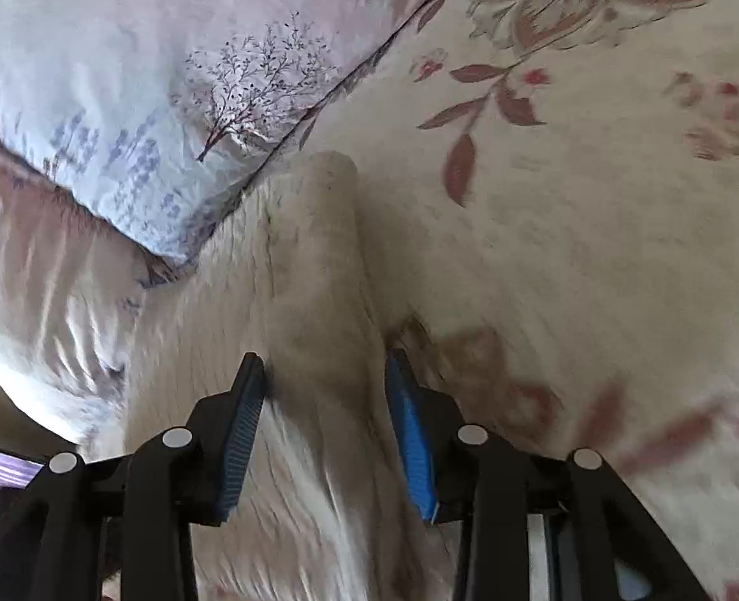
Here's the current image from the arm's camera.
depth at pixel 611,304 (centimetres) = 11.3
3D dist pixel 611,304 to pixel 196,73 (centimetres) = 27.7
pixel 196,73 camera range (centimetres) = 22.3
